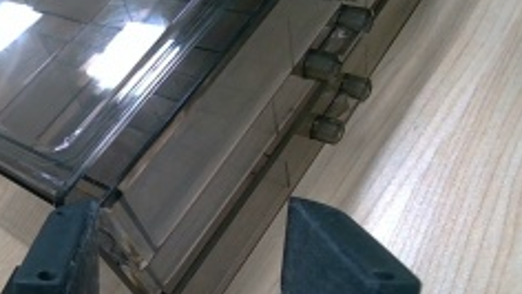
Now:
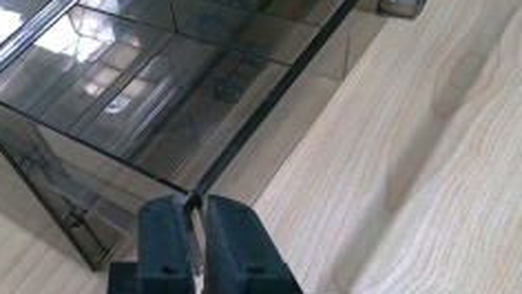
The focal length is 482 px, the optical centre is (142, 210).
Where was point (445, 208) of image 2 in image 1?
out of view
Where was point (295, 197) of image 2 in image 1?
[418, 259]
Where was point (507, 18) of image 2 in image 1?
out of view
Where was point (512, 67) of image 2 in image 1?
out of view
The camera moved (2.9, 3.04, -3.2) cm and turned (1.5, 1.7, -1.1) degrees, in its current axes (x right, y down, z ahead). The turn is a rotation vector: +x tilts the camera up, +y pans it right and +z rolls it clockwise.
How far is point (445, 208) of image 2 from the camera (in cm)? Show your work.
Match in image 1: out of view, so can't triangulate
Depth by eye ≈ 18.8 cm
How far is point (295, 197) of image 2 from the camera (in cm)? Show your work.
Match in image 1: (418, 259)
Lens distortion: small
Corrected for the turn = (418, 259) rotated by (-1.5, -1.7, 1.1) degrees = (399, 276)
Shift in x = 399 − 295 = 104 px
Pixels from centre = 399 − 142 = 257 px
Depth = (focal length × move right − pixels from centre × move ahead) / shift = (482 × 2.9 − 257 × (-3.2)) / 104 = (1397.8 − (-822.4)) / 104 = 2220.2 / 104 = 21.3 cm
